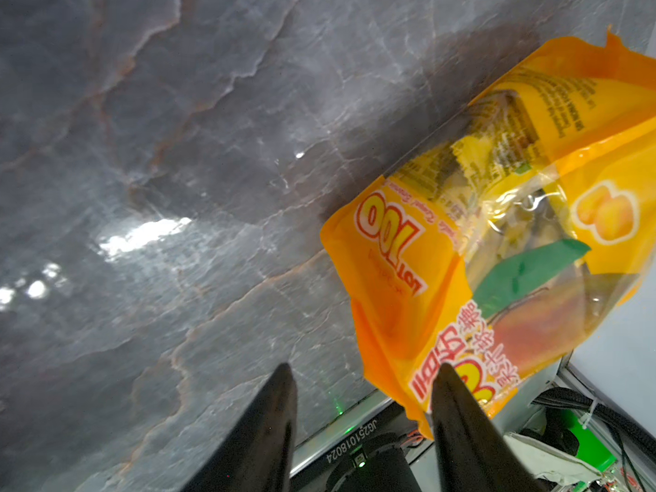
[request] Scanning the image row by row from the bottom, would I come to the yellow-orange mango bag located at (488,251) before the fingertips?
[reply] No.
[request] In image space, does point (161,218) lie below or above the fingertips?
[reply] Point (161,218) appears above the fingertips in the 2D image.
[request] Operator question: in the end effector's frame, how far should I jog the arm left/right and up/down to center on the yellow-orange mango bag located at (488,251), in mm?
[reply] Go 45 mm to the right and 24 mm up.
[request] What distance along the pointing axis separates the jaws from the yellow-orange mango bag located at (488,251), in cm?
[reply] Looks like 3.2 cm.
